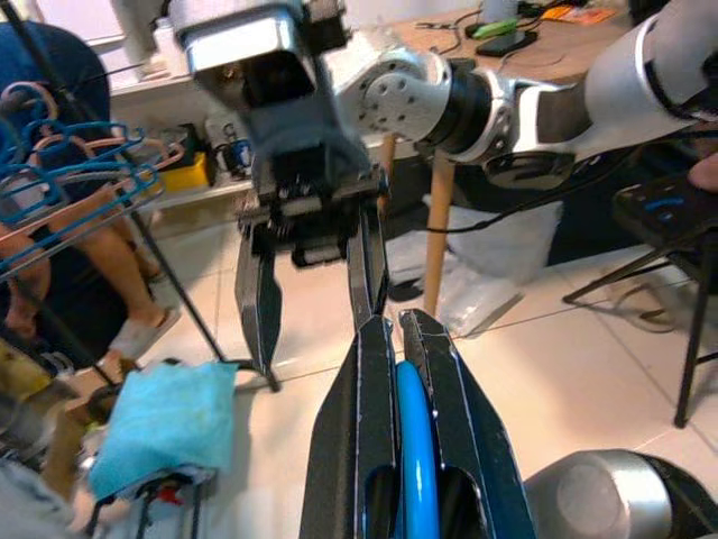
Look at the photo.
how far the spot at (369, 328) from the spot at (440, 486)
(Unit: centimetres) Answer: Close to 4 centimetres.
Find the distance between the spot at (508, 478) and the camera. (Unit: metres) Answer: It's about 0.07 metres away.
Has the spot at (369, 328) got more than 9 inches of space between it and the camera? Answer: no
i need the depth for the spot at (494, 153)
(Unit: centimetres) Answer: Somewhere near 36 centimetres.
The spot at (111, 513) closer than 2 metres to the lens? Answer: yes
